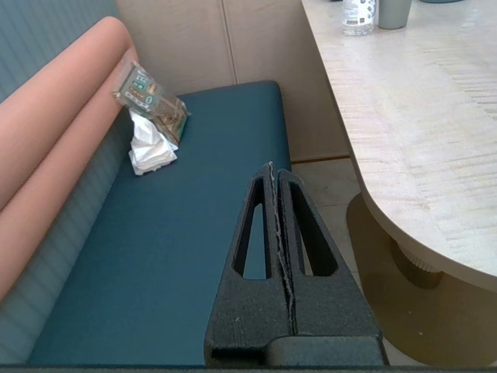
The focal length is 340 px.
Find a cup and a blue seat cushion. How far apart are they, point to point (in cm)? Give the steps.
Cup: at (398, 16), depth: about 77.3 cm
Blue seat cushion: at (129, 316), depth: about 69.7 cm
Offset across the image: about 89.4 cm
Depth offset = 77.3 - 69.7 = 7.6 cm
Straight-line distance = sqrt(offset across the image^2 + depth offset^2) = sqrt(89.4^2 + 7.6^2) = 89.7 cm
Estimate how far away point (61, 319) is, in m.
0.722
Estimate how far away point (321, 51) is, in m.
0.751
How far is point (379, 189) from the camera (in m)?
0.386
